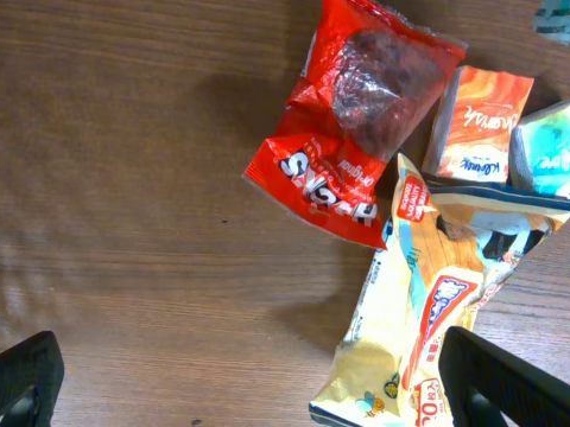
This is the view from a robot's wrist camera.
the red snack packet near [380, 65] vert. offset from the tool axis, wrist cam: 2.0 inches up
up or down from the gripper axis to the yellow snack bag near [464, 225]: down
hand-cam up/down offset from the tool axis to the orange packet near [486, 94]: 1.3 inches up
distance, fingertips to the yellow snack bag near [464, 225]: 7.8 inches
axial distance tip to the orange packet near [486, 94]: 7.6 inches
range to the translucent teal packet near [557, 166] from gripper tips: 11.1 inches
